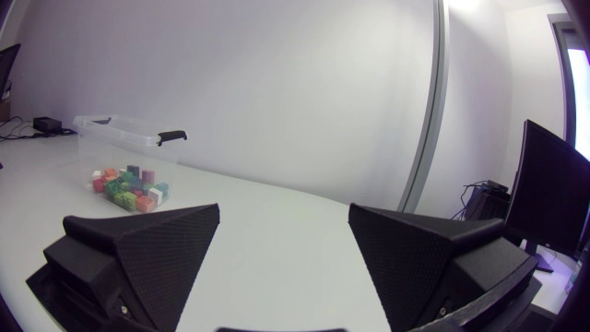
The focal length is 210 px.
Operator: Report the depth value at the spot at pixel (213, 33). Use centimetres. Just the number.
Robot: 68.5
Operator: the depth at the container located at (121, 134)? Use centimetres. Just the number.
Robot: 29.6
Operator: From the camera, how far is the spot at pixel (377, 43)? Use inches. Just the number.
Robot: 29.8
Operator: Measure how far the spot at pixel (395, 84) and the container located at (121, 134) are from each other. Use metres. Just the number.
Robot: 0.968
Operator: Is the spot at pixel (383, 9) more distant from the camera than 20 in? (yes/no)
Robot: yes
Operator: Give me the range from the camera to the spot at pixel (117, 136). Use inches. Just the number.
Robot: 11.6
